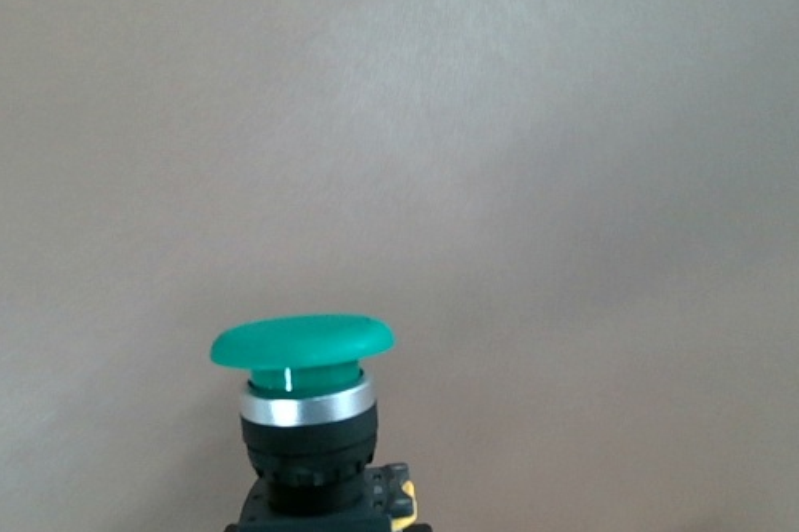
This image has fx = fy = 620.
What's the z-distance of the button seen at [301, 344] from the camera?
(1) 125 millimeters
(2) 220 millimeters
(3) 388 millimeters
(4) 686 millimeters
1
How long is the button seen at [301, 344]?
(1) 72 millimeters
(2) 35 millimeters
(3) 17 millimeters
2
